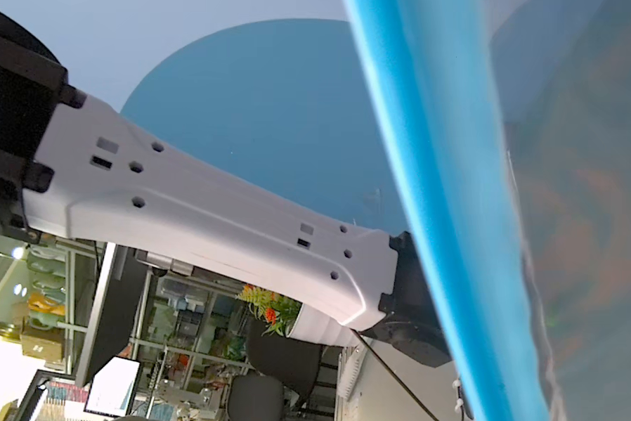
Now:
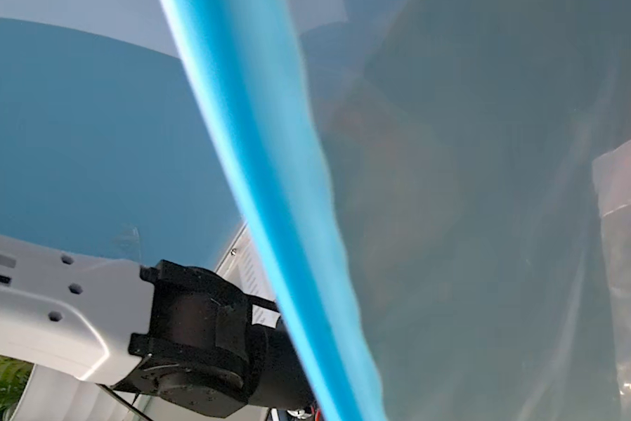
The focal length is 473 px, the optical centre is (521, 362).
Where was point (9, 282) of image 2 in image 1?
[309, 246]
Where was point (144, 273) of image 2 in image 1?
[391, 242]
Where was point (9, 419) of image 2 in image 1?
[289, 333]
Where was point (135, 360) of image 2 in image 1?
[381, 315]
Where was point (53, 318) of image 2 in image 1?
[333, 276]
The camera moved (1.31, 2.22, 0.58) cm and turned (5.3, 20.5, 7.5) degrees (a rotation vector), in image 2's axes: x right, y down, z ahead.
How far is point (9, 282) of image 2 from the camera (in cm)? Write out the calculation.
Match in image 1: (309, 246)
Lens distortion: small, but non-square pixels can throw off triangulation
Estimated depth ≈ 24.9 cm
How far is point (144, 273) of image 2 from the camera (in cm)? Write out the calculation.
Match in image 1: (391, 242)
Lens distortion: small, but non-square pixels can throw off triangulation
Estimated depth ≈ 30.6 cm
